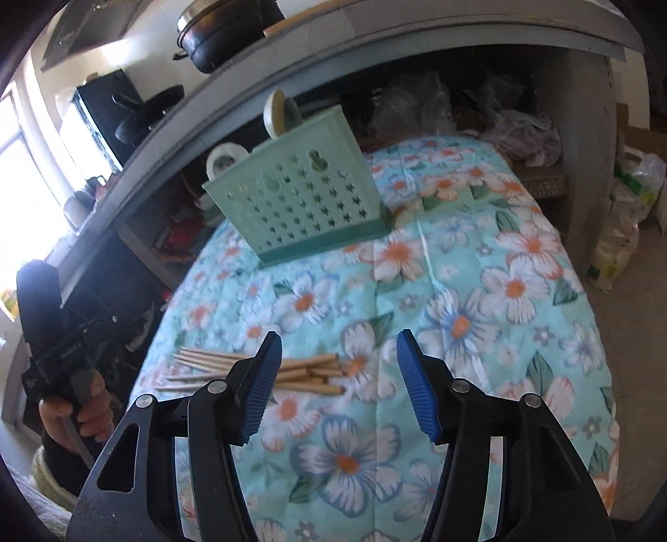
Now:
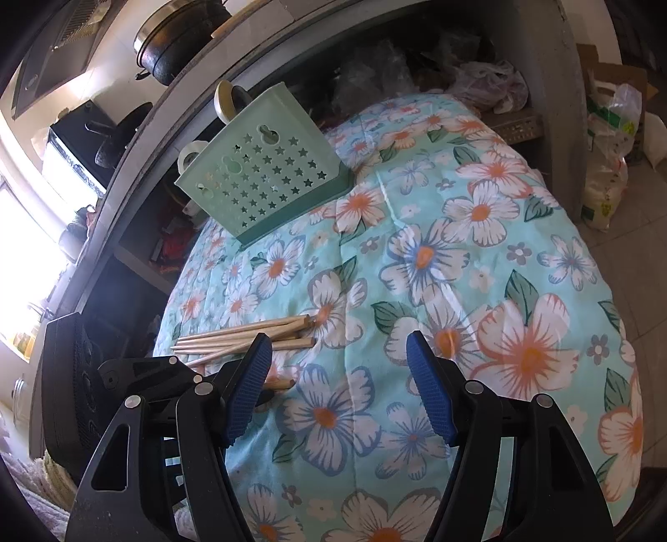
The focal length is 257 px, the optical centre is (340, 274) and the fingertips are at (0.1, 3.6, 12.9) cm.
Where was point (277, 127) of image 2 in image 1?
[329, 156]
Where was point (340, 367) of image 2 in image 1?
[371, 421]
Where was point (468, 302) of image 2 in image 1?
[494, 376]
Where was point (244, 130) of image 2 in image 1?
[292, 150]
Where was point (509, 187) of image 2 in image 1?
[543, 266]
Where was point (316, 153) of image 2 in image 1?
[362, 190]
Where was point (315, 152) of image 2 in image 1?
[361, 189]
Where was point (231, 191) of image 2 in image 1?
[262, 208]
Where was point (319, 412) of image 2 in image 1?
[341, 459]
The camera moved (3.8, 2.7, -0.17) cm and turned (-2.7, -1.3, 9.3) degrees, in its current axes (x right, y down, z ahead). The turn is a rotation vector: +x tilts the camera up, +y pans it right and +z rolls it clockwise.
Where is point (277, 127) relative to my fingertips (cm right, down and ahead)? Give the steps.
Match in image 1: (329, 156)
Lens distortion: too large to triangulate
Depth ≈ 21.7 cm
Right of the camera ≈ -6.2 cm
Down from the camera ≈ -14.4 cm
From the fingertips = (right, down, depth) − fingertips = (-6.2, -14.4, 21.7) − (0.1, 3.6, 12.9) = (-6.3, -18.0, 8.8) cm
Between the fingers? no
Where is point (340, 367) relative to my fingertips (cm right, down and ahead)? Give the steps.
Match in image 1: (371, 421)
Lens distortion: too large to triangulate
Depth ≈ 15.5 cm
Right of the camera ≈ 0.0 cm
Down from the camera ≈ 5.9 cm
From the fingertips = (right, down, depth) − fingertips = (0.0, 5.9, 15.5) − (0.1, 3.6, 12.9) = (-0.1, 2.3, 2.6) cm
Between the fingers? no
